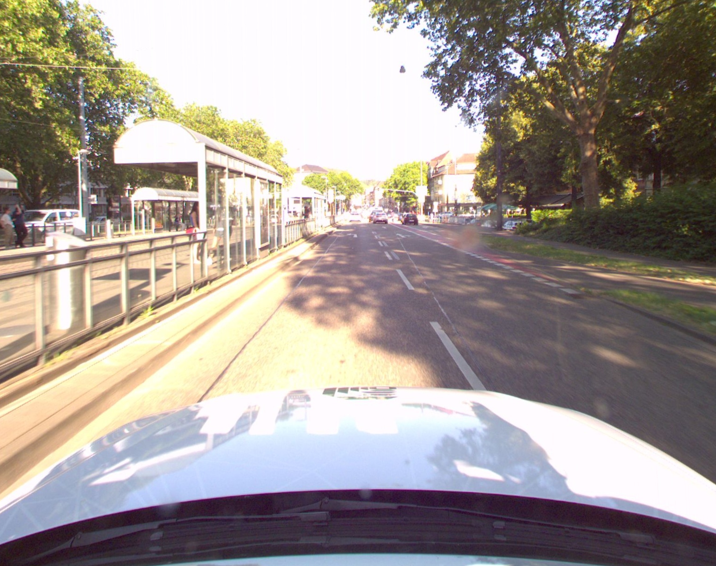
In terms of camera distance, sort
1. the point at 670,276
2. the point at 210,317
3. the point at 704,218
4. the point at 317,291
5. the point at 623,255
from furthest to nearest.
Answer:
the point at 623,255
the point at 704,218
the point at 670,276
the point at 317,291
the point at 210,317

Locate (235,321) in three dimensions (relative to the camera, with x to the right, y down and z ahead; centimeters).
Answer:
(-176, 52, 661)

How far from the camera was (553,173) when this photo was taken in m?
40.0

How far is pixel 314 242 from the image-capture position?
20.7 m

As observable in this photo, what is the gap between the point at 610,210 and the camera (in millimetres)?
16674

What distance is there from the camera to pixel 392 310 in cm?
726

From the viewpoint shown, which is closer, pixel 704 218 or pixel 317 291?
pixel 317 291

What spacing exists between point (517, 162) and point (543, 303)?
46426 mm

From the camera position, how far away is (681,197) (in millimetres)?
13386

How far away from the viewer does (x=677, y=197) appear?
13.6 metres

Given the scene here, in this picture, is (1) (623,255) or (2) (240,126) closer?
(1) (623,255)

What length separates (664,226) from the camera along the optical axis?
14.0 m

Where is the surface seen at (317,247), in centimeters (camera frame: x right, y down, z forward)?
(-174, -152, 1937)

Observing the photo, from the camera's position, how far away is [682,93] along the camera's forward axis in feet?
62.1

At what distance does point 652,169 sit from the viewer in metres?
30.6

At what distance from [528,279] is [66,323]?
29.3 feet

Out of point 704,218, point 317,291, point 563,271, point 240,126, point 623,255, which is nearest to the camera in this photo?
point 317,291

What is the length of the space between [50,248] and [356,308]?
4269 mm

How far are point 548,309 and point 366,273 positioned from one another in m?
4.99

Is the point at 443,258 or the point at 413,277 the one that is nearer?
the point at 413,277

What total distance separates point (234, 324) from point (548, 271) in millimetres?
8500

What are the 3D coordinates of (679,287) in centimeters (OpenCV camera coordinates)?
(600, 6, 861)

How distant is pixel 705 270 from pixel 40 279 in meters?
12.7
